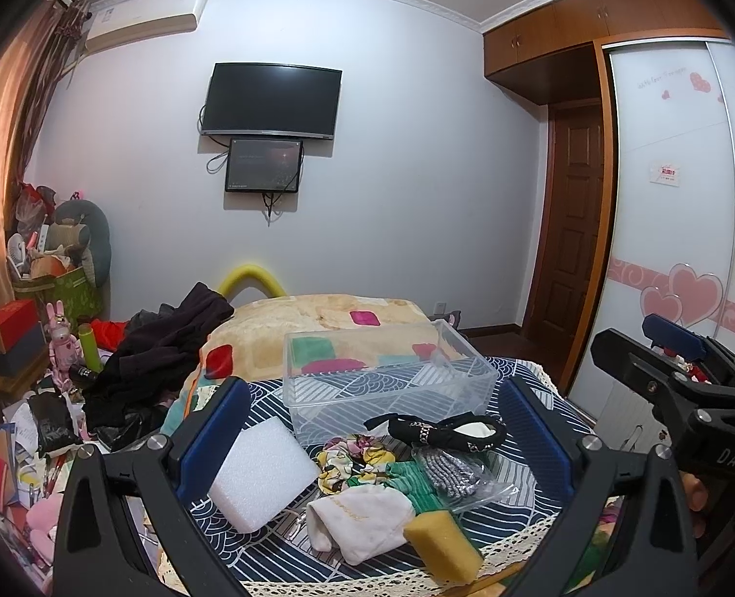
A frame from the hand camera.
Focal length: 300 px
Depth reading at the green cloth @ (406, 480)?
A. 614 millimeters
B. 388 millimeters
C. 245 millimeters
D. 155 millimeters
C
Depth reading at the white cloth pouch @ (360, 519)?
A. 79 millimeters
B. 192 millimeters
C. 124 millimeters
B
Depth reading at the point at (432, 155)?
A. 5291 millimeters
B. 1711 millimeters
C. 3009 millimeters
B
